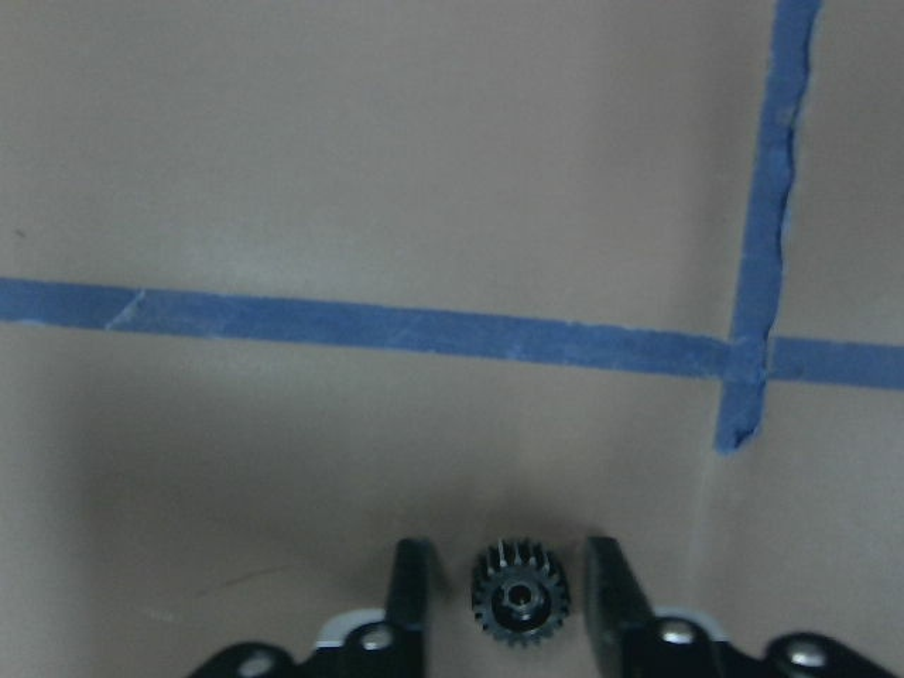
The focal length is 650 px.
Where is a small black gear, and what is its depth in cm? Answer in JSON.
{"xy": [519, 589], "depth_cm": 14.8}
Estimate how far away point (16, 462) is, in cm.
15.3
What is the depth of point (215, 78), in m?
0.141
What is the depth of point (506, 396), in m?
0.149
